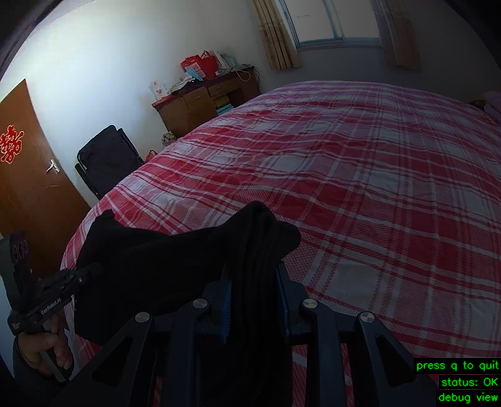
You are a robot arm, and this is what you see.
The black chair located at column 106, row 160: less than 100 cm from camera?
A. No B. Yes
A
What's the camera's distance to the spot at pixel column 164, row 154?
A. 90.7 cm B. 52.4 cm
B
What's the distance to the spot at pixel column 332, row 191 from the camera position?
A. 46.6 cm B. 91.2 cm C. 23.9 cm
C
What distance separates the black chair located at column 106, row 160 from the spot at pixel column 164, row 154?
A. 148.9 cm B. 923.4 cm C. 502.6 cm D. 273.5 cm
A
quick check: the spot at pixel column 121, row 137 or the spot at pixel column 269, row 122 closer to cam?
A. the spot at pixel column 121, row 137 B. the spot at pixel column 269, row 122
B
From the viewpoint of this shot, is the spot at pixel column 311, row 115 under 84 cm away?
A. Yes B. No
A
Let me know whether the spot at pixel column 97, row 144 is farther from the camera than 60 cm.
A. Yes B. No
A
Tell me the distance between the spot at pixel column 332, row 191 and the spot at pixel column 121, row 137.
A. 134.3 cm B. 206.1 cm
B
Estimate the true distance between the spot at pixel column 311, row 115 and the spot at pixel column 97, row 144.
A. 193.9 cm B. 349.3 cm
A
